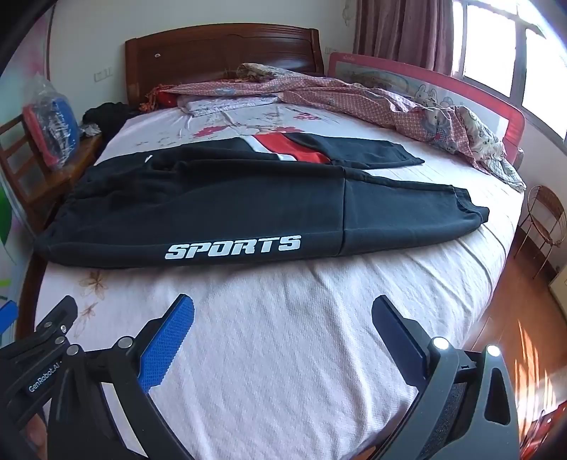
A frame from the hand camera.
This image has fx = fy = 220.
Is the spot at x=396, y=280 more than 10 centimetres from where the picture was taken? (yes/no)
Yes.
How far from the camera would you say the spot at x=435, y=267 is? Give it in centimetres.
About 23.5 centimetres.
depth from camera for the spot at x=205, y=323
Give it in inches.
About 7.0 inches.
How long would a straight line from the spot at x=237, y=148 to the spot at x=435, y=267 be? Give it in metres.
About 0.410 metres.
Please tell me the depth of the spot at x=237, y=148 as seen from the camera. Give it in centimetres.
About 41.7 centimetres.
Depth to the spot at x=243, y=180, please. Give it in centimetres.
About 32.7 centimetres.
